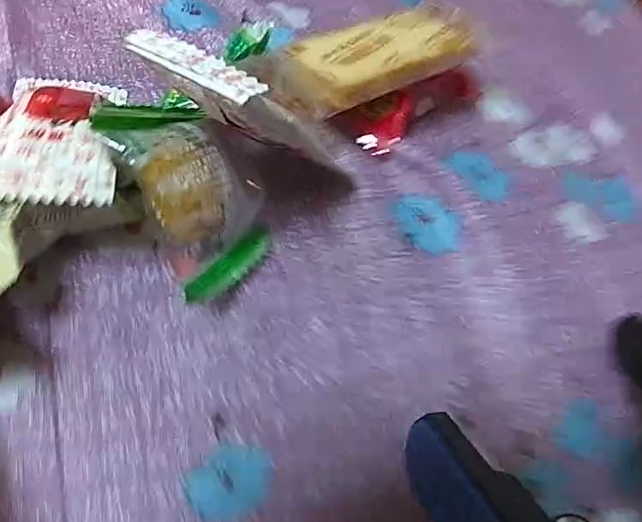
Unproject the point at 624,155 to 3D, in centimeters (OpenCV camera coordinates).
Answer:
(15.0, -4.8, 22.0)

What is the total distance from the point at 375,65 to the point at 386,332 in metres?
0.085

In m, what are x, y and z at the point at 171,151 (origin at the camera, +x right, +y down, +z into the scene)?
(-0.034, -0.026, 0.117)

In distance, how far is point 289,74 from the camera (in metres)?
0.164

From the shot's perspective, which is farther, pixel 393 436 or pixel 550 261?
pixel 550 261

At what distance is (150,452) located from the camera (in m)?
0.107

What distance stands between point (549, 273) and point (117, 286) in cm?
13.5

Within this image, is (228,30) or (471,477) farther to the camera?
(228,30)

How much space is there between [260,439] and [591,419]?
0.101 m

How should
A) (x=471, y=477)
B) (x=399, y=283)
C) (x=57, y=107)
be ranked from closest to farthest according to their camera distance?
(x=471, y=477)
(x=57, y=107)
(x=399, y=283)

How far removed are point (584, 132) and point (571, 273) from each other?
0.088 meters

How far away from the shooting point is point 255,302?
0.440 feet

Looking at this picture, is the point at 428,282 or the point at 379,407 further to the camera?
the point at 428,282

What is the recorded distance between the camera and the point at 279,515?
0.107m

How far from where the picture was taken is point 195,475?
0.352ft

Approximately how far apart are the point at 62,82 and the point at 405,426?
0.150 m

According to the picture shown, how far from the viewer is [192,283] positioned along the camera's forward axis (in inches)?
4.83

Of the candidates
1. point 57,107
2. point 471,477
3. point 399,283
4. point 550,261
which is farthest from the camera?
point 550,261

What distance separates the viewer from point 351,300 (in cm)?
14.2

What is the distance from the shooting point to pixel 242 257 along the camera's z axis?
0.438 ft

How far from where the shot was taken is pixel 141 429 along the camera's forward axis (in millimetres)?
109

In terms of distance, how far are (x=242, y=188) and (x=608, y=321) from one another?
131 mm

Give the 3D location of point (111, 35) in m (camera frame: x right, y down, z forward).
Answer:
(-0.075, -0.087, 0.175)
